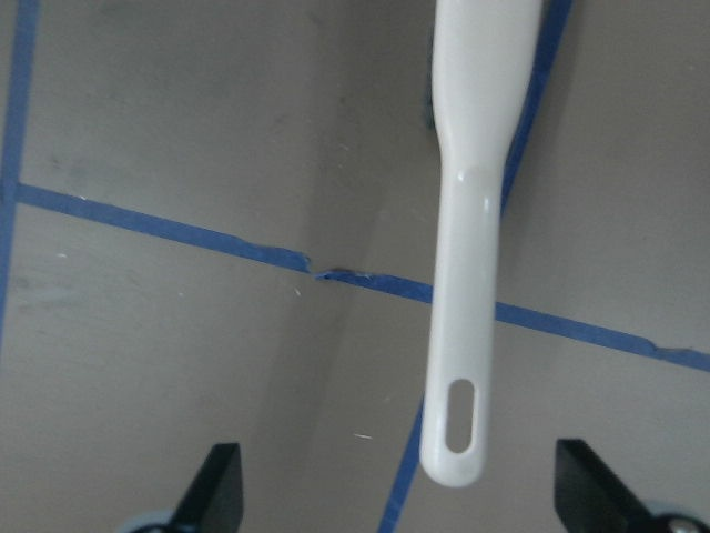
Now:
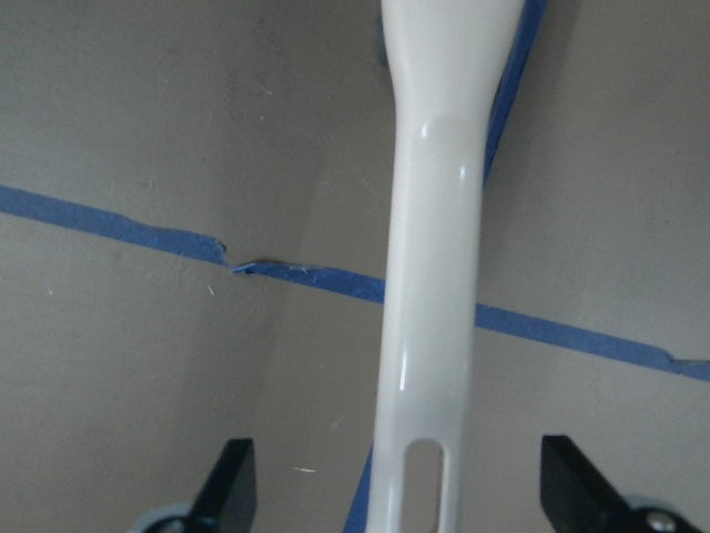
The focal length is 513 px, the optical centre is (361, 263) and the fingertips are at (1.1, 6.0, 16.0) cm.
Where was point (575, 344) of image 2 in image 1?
[576, 335]
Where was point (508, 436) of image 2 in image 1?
[524, 410]
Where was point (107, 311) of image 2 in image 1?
[220, 308]
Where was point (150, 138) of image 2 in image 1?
[260, 181]
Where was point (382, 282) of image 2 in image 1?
[426, 286]
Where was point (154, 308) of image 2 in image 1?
[255, 306]
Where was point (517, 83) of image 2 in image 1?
[526, 138]
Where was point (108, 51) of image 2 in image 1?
[235, 121]
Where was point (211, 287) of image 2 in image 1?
[298, 289]
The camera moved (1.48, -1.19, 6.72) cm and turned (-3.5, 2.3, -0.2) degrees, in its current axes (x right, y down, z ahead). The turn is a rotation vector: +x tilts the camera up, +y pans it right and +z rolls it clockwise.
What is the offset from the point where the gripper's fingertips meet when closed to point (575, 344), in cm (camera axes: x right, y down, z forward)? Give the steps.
In image 1: (576, 335)
Lens distortion: small
Corrected for the turn = (576, 335) rotated by (3.5, -2.3, 0.2) degrees = (551, 303)
Shift in y = 303 - 344 = -41 px
Pixels from centre = 303 - 263 = 40 px
Depth = (focal length · move down - pixels from centre · move ahead) / shift = (513 · (-1.19) - 40 · 6.72) / (-41) = (-610.47 - 268.8) / (-41) = -879.27 / (-41) = 21.4 cm
Right of the camera = (x - centre x) · depth / focal length = (575 - 361) · 21.4 / 513 = 8.9 cm
Down from the camera = (y - centre y) · depth / focal length = (344 - 263) · 21.4 / 513 = 3.4 cm
Offset = (right, down, depth) - fingertips = (8.9, 3.4, 21.4) - (1.1, 6.0, 16.0) = (7.8, -2.6, 5.4) cm
Between the fingers? no
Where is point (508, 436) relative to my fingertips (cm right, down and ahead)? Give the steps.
In image 1: (524, 410)
Lens distortion: small
Corrected for the turn = (524, 410) rotated by (3.5, -2.3, 0.2) degrees = (499, 376)
Shift in y = 376 - 436 = -60 px
Pixels from centre = 376 - 263 = 113 px
Depth = (focal length · move down - pixels from centre · move ahead) / shift = (513 · (-1.19) - 113 · 6.72) / (-60) = (-610.47 - 759.36) / (-60) = -1369.83 / (-60) = 22.8 cm
Right of the camera = (x - centre x) · depth / focal length = (508 - 361) · 22.8 / 513 = 6.5 cm
Down from the camera = (y - centre y) · depth / focal length = (436 - 263) · 22.8 / 513 = 7.7 cm
Offset = (right, down, depth) - fingertips = (6.5, 7.7, 22.8) - (1.1, 6.0, 16.0) = (5.4, 1.7, 6.8) cm
Between the fingers? no
